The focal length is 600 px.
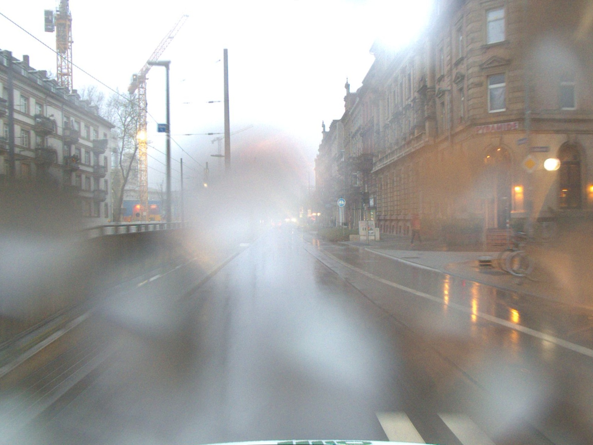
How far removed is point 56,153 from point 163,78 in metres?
58.1

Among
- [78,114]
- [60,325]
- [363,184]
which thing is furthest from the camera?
[78,114]

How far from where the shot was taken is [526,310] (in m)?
17.5

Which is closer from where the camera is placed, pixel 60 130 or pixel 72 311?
pixel 72 311

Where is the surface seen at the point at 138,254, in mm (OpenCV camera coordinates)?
(-2670, 521, 10062)

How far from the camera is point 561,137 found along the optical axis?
102ft

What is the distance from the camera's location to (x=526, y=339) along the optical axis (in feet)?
56.7

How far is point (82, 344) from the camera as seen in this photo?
661 cm

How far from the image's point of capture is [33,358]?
558cm

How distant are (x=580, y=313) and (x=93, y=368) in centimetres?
1108

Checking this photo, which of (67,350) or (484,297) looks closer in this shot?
(67,350)

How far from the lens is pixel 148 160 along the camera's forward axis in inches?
559

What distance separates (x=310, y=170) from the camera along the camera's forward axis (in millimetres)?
46227

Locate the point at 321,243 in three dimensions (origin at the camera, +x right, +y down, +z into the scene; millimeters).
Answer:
(1911, 1577, 46185)

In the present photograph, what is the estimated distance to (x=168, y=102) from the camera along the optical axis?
14180mm

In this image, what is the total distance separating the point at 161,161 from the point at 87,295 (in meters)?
7.40

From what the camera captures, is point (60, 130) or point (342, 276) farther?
point (60, 130)

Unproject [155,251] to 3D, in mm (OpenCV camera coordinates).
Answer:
(-2681, 523, 11348)

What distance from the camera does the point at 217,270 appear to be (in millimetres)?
16629

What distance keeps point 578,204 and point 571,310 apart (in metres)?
20.5

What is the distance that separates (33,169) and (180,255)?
2058 inches

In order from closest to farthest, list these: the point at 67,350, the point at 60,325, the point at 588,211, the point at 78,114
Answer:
1. the point at 67,350
2. the point at 60,325
3. the point at 588,211
4. the point at 78,114

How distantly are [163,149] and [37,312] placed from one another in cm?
880
